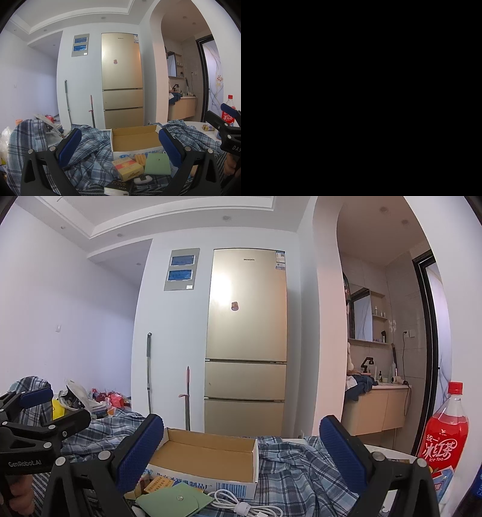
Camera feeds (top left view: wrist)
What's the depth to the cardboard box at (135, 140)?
383 millimeters.
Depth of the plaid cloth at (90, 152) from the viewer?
268 millimeters.
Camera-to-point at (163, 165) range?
187 millimeters.
